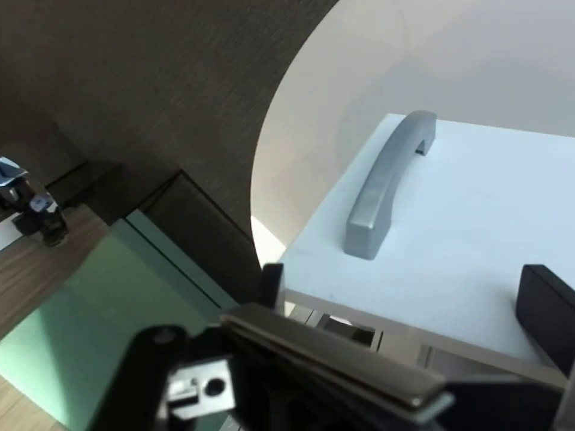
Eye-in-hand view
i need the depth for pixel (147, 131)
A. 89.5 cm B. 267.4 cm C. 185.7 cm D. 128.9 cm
C

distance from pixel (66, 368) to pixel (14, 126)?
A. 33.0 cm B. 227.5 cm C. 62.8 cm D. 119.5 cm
D

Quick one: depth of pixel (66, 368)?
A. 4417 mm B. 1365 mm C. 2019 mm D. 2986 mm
C

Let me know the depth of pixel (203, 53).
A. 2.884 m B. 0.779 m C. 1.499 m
C

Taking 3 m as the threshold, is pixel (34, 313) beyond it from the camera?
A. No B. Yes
A

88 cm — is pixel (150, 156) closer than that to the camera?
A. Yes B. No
B

